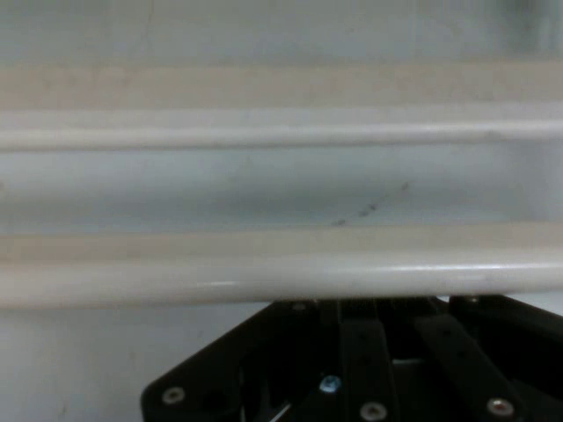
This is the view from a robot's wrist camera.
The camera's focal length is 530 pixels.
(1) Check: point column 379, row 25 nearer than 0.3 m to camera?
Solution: yes
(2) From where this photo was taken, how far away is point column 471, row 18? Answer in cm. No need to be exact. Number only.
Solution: 21
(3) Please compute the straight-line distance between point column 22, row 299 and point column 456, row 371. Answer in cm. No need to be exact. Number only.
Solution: 10
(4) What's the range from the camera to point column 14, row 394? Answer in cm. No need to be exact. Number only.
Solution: 25
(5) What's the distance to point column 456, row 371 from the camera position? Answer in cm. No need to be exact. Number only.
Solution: 10
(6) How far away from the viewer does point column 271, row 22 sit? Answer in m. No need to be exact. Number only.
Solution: 0.21
